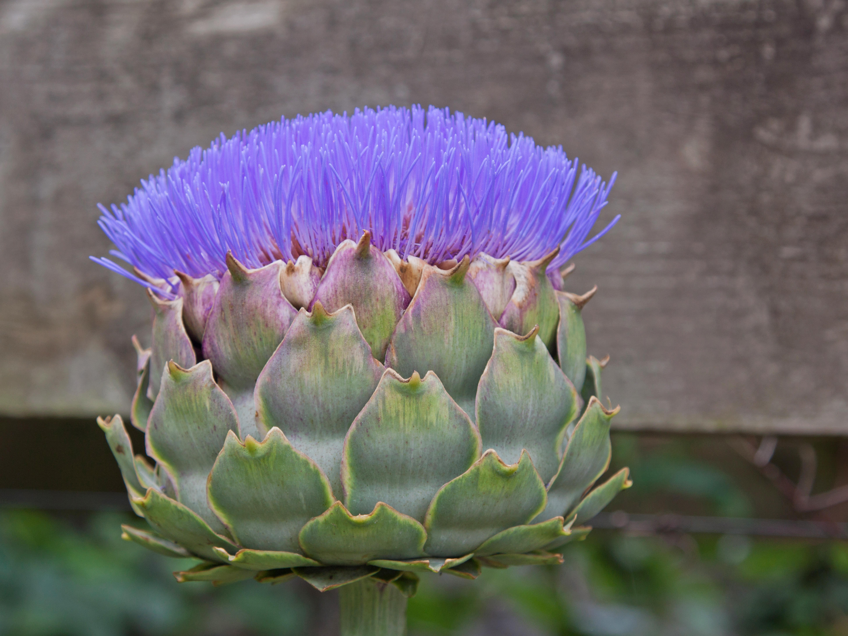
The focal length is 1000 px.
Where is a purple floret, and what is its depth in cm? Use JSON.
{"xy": [355, 195], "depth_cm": 21.4}
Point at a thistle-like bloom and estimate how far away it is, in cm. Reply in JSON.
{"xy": [363, 354], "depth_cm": 20.4}
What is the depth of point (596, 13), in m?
0.287
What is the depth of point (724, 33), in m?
0.281
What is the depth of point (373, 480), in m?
0.199
